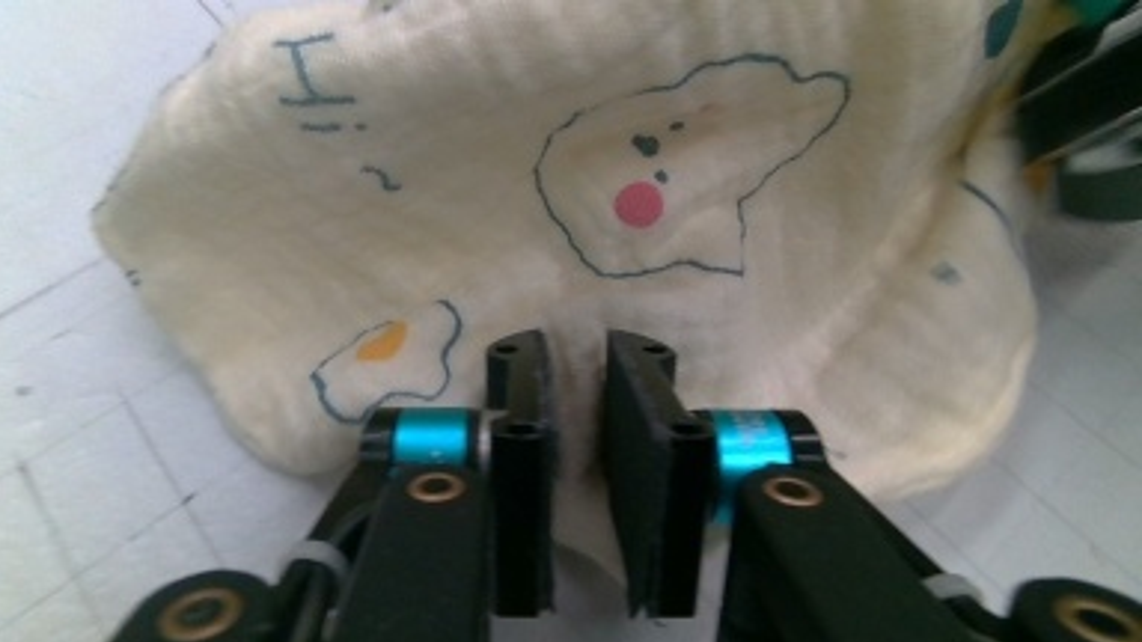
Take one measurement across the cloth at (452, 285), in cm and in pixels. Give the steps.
Physical size ~ 14.4 cm
Opposite edges: (138, 285), (1027, 285)
Size in pixels = 1027 - 138 = 889 px
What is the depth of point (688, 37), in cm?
8.7
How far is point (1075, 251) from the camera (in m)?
0.140
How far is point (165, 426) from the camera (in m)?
0.117
